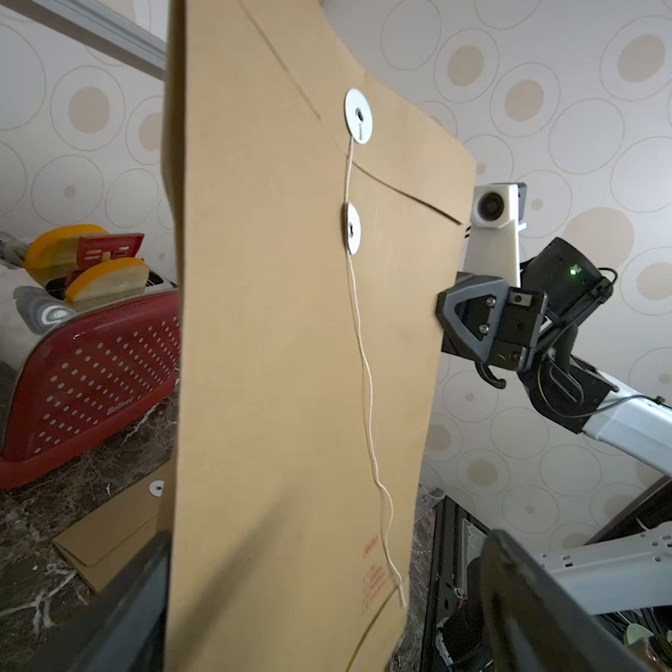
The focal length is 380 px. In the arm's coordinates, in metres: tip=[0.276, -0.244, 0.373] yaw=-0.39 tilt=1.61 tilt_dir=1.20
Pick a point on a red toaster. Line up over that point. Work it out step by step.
Red toaster: pixel (59, 359)
Going straight down, the gripper lands: below the image
Gap right in the image ≈ -0.194 m
Gap up in the image ≈ 0.256 m
Image right, in the arm's axes = (cos(yaw), sin(yaw)) = (cos(-0.39), sin(-0.39)) = (0.925, -0.380)
Image up, in the arm's axes = (-sin(yaw), cos(yaw)) = (0.380, 0.925)
Move = gap right × image right + gap up × image up = -0.194 × (0.925, -0.380) + 0.256 × (0.380, 0.925) = (-0.082, 0.311) m
Goal = tip + move = (0.276, -0.244) + (-0.082, 0.311) = (0.194, 0.067) m
Length of the move = √((-0.082)² + 0.311²) = 0.322 m
Lined up already (within 0.02 m)? 0.322 ≥ 0.02, so no
